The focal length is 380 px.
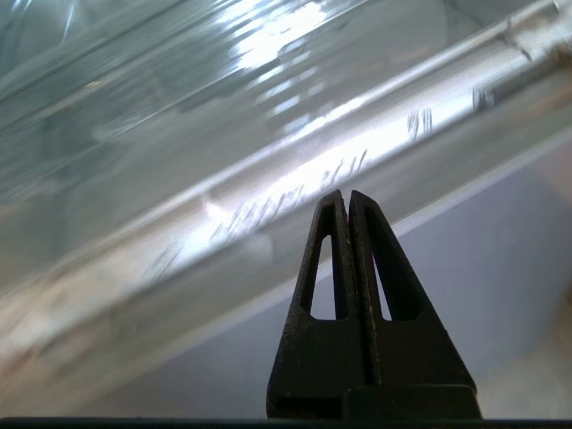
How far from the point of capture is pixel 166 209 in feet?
0.965

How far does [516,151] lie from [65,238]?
1.133 ft

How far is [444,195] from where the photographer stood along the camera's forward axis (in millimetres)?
274

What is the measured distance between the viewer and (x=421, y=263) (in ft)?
1.072

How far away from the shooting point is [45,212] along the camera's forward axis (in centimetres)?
30.6

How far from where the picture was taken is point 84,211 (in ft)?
1.001

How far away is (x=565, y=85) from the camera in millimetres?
280

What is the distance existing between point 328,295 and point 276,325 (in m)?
0.051

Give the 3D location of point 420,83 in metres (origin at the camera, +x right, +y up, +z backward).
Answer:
(0.100, 0.098, -0.279)

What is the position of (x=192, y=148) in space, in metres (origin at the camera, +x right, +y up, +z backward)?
(-0.071, 0.050, -0.299)

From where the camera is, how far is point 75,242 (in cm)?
30.3

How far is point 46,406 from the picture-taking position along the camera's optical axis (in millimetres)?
293

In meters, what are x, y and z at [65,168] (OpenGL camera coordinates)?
(-0.170, 0.036, -0.308)

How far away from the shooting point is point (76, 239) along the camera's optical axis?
30.3cm

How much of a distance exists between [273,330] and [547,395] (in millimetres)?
795
